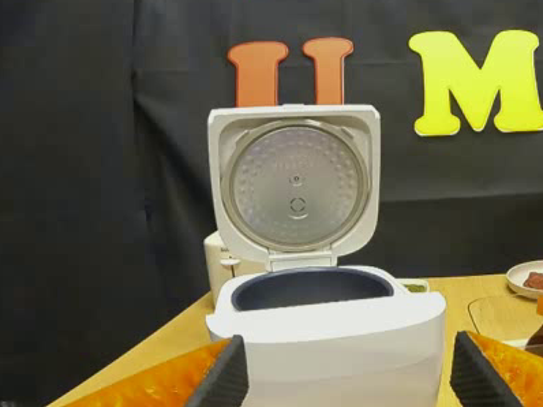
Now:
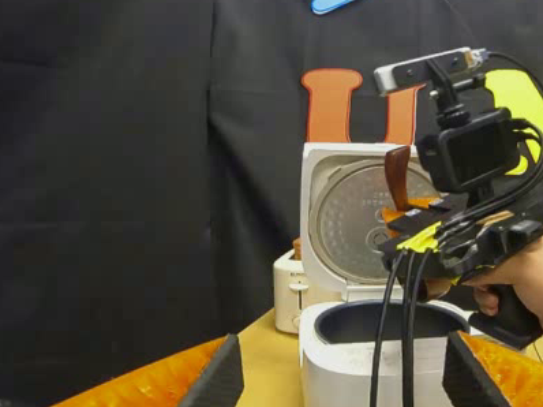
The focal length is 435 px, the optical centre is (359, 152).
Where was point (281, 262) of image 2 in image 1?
[212, 238]
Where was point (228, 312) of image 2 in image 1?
[172, 296]
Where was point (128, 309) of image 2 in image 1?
[75, 300]
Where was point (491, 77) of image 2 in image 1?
[417, 39]
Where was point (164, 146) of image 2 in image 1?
[94, 132]
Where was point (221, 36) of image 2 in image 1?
[146, 18]
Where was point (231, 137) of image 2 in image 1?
[159, 117]
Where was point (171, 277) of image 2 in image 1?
[113, 265]
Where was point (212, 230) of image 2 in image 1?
[150, 214]
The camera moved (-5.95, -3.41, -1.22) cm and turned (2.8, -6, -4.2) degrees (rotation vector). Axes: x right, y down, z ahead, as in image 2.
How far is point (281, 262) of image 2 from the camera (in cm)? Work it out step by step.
Match in image 1: (212, 238)
Lens distortion: too large to triangulate
Depth by eye ≈ 76.9 cm
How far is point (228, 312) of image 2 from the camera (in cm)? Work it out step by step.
Match in image 1: (172, 296)
Lens distortion: too large to triangulate
Depth by eye ≈ 107.4 cm
